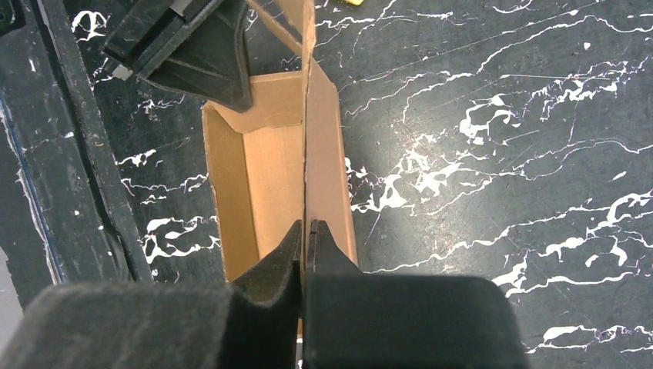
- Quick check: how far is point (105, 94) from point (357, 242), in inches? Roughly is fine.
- 11 in
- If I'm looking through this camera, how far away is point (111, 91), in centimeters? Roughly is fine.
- 31 cm
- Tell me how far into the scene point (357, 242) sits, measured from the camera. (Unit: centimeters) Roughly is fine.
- 29 cm
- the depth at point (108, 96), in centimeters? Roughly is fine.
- 31 cm
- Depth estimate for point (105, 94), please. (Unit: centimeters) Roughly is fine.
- 31 cm
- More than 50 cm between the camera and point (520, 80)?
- no
